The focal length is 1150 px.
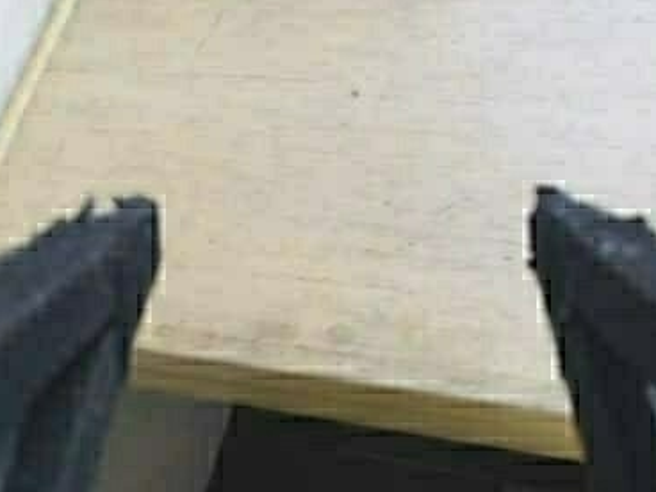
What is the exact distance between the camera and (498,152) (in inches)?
25.74

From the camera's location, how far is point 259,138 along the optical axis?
2.309 feet

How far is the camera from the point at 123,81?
29.84 inches

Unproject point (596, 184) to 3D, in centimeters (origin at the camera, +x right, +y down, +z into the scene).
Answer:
(14.7, -3.4, 62.7)

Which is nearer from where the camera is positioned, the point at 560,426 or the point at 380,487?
the point at 560,426

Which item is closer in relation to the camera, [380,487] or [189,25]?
[189,25]

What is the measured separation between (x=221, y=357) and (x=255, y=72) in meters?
0.195

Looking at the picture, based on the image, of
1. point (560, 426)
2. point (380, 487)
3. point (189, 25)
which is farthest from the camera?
point (380, 487)

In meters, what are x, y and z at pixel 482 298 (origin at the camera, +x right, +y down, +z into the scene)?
(0.082, 0.028, 0.615)

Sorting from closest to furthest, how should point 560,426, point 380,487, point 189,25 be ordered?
1. point 560,426
2. point 189,25
3. point 380,487

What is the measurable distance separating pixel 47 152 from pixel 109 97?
0.053 meters

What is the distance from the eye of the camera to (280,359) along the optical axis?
0.628 m

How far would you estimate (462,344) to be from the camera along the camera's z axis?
60.5cm

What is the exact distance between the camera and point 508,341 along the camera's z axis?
1.966ft

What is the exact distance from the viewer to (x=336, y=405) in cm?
63.4

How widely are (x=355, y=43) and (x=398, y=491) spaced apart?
0.698 meters

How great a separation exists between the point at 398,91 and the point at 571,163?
0.118m

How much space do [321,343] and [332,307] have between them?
21 mm

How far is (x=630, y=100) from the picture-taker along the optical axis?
2.121 ft

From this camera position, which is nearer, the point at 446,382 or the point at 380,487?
the point at 446,382

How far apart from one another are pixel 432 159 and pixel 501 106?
5.2 centimetres

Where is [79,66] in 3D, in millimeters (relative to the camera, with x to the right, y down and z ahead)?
(-167, -120, 775)

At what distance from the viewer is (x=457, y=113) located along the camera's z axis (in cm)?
67.3
